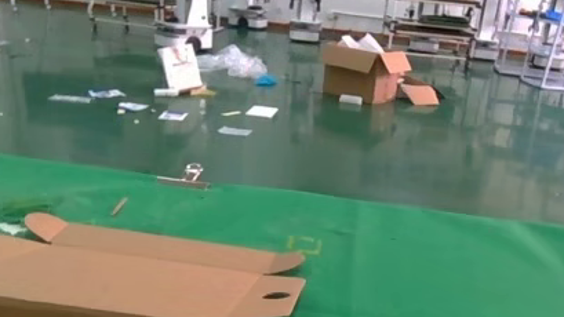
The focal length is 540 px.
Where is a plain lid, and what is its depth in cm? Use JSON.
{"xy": [59, 233], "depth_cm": 58.0}
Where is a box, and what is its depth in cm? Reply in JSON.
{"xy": [120, 313], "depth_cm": 39.0}
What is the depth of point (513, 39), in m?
5.314
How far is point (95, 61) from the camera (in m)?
4.447
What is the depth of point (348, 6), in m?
5.806
